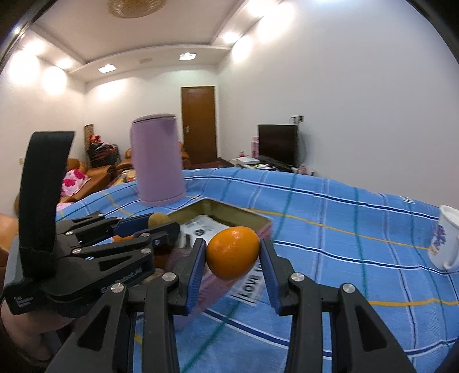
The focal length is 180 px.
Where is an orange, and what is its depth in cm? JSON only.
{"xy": [233, 250], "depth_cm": 10.6}
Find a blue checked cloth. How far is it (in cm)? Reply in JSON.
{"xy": [338, 233], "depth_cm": 27.6}
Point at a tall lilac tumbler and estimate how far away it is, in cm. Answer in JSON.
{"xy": [157, 159], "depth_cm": 39.0}
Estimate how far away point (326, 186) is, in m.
0.361
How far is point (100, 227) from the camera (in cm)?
13.6
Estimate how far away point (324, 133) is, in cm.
140.4
